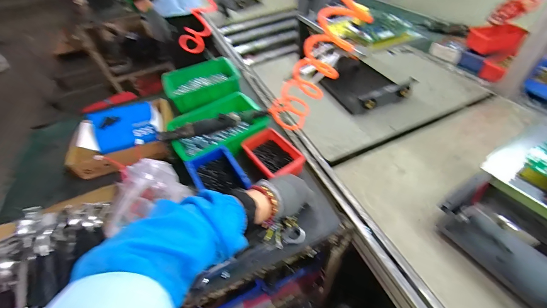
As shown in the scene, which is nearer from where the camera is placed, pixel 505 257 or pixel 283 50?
pixel 505 257

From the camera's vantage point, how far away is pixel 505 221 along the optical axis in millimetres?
397

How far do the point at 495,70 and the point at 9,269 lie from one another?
4.360ft

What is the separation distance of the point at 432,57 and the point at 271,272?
3.151 feet

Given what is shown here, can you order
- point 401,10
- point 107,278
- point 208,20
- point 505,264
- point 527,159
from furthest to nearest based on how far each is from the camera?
point 208,20 → point 401,10 → point 505,264 → point 527,159 → point 107,278

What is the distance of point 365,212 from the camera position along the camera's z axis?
0.522 meters

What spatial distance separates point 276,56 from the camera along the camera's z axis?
1.106 m

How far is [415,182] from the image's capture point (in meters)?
0.559

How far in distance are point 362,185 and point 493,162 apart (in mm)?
252

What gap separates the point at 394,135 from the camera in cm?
66.7

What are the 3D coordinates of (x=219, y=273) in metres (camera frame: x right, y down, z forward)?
(-0.103, 0.225, 0.454)

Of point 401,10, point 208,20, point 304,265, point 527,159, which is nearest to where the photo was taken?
point 527,159

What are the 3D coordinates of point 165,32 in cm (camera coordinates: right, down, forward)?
(-53.9, -60.7, 120.1)

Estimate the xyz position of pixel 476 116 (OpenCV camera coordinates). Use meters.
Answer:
(0.557, -0.103, 0.658)

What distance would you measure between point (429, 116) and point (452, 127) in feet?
0.217

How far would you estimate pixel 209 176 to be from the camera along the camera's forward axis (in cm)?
56.7

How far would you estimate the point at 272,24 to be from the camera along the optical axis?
1397mm

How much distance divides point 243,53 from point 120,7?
132.9 centimetres

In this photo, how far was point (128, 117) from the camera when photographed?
667 mm

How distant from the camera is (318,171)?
0.607 meters

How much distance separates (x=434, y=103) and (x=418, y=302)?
565 mm

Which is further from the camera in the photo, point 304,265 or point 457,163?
point 304,265

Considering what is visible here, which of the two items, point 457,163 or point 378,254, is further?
point 457,163
